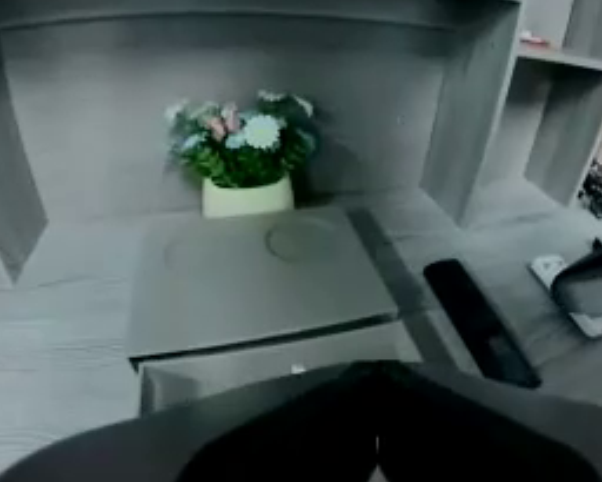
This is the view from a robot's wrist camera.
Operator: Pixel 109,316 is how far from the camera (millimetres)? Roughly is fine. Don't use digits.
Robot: three hundred seventy-six millimetres
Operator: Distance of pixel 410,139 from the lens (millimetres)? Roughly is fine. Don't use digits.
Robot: five hundred thirty-eight millimetres
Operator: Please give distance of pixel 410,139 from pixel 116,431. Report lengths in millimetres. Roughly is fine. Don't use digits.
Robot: five hundred fifty-seven millimetres
